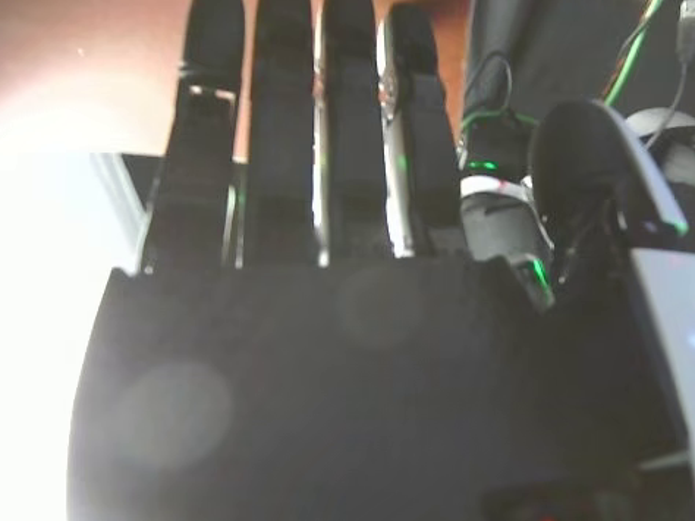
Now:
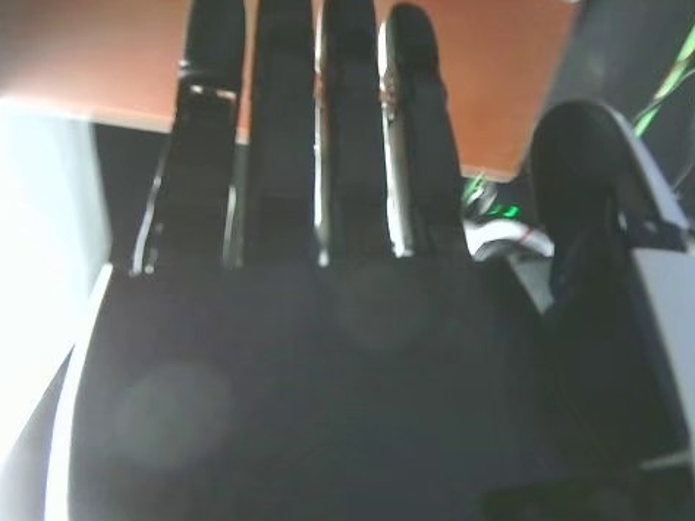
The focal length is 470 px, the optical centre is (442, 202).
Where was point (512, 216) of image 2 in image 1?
[490, 168]
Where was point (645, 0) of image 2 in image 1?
out of view
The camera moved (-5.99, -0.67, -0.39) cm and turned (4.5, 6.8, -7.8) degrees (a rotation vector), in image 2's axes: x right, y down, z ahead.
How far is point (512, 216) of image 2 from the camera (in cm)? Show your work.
Match in image 1: (490, 168)
Lens distortion: small
Corrected for the turn = (490, 168) rotated by (-4.5, -6.8, 7.8) degrees = (436, 208)
Disparity in x = 436 − 512 = -76 px
Pixels from centre = 436 − 442 = -6 px
Depth = (focal length × move right − pixels from centre × move ahead) / disparity = (470 × (-5.99) − (-6) × (-0.39)) / (-76) = (-2815.3 − 2.34) / (-76) = -2817.64 / (-76) = 37.1 cm
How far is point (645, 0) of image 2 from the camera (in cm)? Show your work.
Match in image 1: out of view, so can't triangulate
Depth by eye ≈ 69.2 cm
